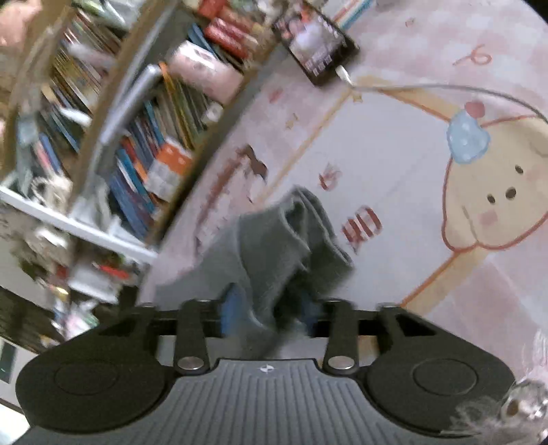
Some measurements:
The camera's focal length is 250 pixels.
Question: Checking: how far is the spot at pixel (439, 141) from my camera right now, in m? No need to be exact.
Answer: 0.13 metres

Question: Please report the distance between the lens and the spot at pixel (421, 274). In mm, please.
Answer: 122 millimetres

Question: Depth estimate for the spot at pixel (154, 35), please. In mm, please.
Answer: 467 millimetres

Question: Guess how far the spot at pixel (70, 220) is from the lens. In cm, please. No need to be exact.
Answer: 61 centimetres

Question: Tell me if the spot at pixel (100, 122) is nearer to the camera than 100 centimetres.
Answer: Yes

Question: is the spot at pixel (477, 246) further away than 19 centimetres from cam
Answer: No

